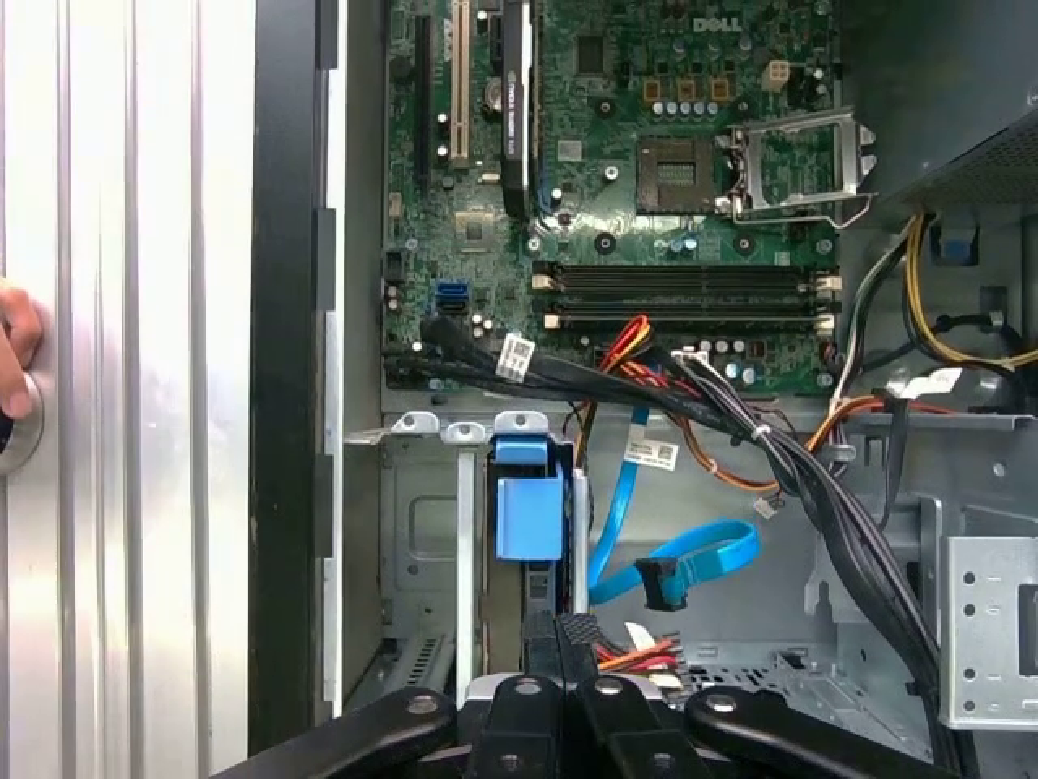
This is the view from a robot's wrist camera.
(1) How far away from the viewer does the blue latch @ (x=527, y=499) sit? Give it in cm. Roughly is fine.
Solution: Somewhere near 21 cm.
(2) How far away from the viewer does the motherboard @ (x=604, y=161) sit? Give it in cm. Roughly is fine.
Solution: Somewhere near 35 cm.
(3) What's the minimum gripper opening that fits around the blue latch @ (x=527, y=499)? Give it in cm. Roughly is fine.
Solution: Roughly 2 cm.
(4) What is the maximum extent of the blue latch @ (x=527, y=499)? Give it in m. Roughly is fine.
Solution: That's around 0.04 m.
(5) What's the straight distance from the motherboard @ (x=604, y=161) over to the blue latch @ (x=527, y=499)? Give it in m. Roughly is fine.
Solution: Around 0.22 m.
